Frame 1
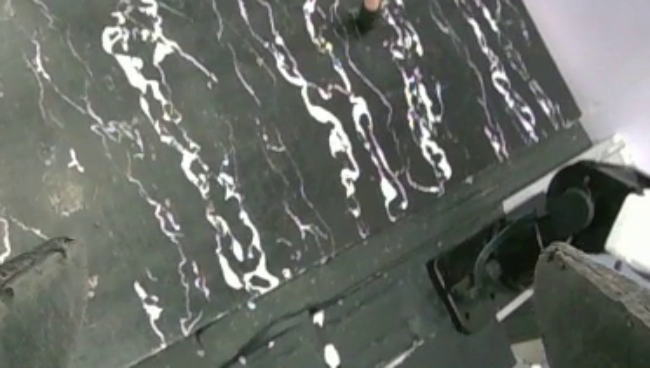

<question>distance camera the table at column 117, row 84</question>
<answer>About 51.9 cm</answer>
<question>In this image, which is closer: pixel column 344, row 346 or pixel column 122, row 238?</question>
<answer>Pixel column 122, row 238</answer>
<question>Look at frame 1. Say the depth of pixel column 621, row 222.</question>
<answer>About 58.2 cm</answer>
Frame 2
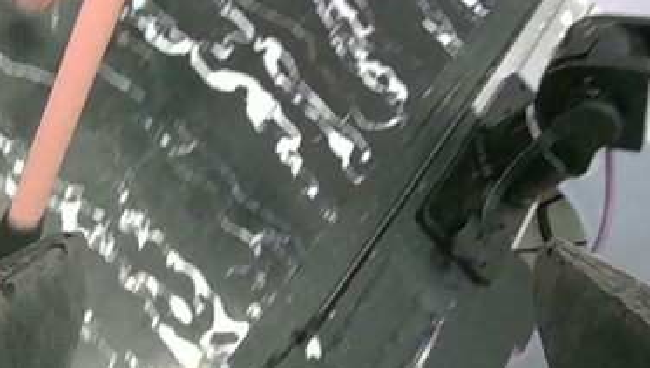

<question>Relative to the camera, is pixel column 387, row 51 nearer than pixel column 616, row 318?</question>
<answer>No</answer>
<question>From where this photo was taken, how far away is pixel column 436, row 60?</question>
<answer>About 59.2 cm</answer>
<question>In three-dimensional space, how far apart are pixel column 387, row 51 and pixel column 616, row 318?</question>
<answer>About 47.0 cm</answer>
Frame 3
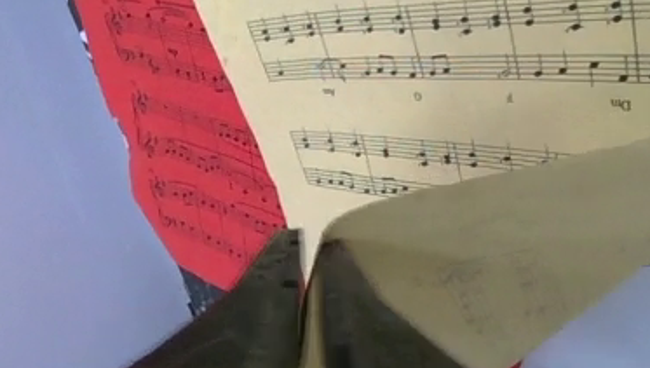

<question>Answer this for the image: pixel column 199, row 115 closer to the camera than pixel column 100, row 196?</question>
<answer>Yes</answer>
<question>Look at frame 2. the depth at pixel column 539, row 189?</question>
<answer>About 53.2 cm</answer>
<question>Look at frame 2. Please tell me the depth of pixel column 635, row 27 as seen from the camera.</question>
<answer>About 46.8 cm</answer>
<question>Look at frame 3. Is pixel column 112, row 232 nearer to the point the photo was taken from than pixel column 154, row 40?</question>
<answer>No</answer>
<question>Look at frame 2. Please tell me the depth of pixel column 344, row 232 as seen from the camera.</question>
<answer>About 46.9 cm</answer>
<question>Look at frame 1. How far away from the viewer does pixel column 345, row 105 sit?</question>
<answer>About 64.8 cm</answer>
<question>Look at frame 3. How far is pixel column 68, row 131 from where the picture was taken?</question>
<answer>About 40.6 cm</answer>
